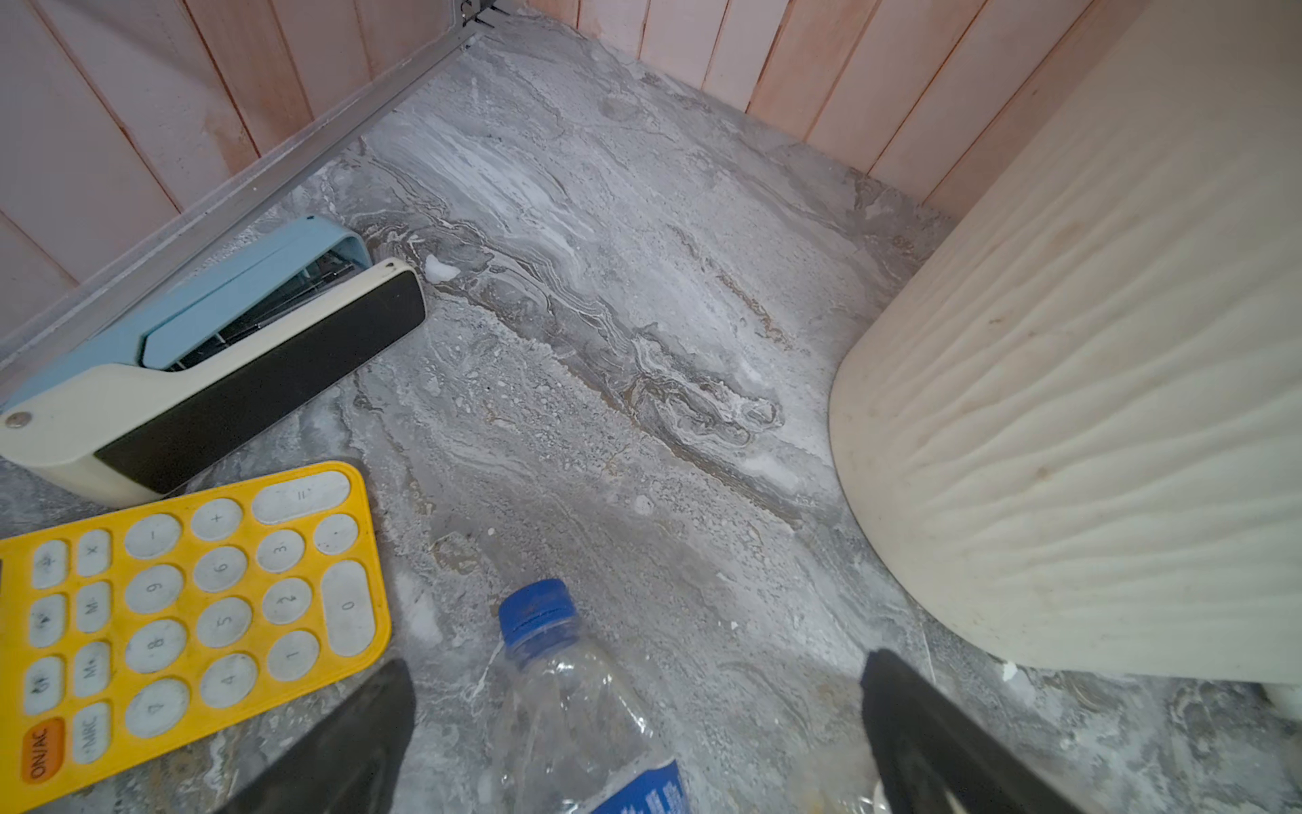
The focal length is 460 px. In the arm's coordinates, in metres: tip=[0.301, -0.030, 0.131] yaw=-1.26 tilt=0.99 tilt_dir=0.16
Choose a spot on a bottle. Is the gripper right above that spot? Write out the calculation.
Bottle: pixel (580, 756)
Where the gripper would land: (571, 690)
Gap right in the picture: about 0.005 m
Gap up in the picture: about -0.023 m
Picture right, in the arm's axes = (cos(yaw), sin(yaw)) = (cos(-1.26), sin(-1.26)) = (0.306, -0.952)
Picture up, in the arm's axes = (-sin(yaw), cos(yaw)) = (0.952, 0.306)
Move = gap right * picture right + gap up * picture up = 0.005 * (0.306, -0.952) + (-0.023) * (0.952, 0.306) = (-0.020, -0.012) m
Goal = tip + move = (0.301, -0.030) + (-0.020, -0.012) = (0.281, -0.042) m
Length of the move = sqrt((-0.020)^2 + (-0.012)^2) = 0.023 m
Lined up (within 0.02 m)? 0.023 >= 0.02, so no
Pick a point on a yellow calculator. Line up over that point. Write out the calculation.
Yellow calculator: pixel (183, 612)
Where the gripper would land: (571, 690)
Gap right in the picture: about -0.147 m
Gap up in the picture: about 0.024 m
Picture right, in the arm's axes = (cos(yaw), sin(yaw)) = (cos(-1.26), sin(-1.26)) = (0.306, -0.952)
Picture up, in the arm's axes = (-sin(yaw), cos(yaw)) = (0.952, 0.306)
Move = gap right * picture right + gap up * picture up = -0.147 * (0.306, -0.952) + 0.024 * (0.952, 0.306) = (-0.022, 0.147) m
Goal = tip + move = (0.301, -0.030) + (-0.022, 0.147) = (0.279, 0.117) m
Length of the move = sqrt((-0.022)^2 + 0.147^2) = 0.149 m
Lined up to begin with (within 0.02 m)? 0.149 >= 0.02, so no
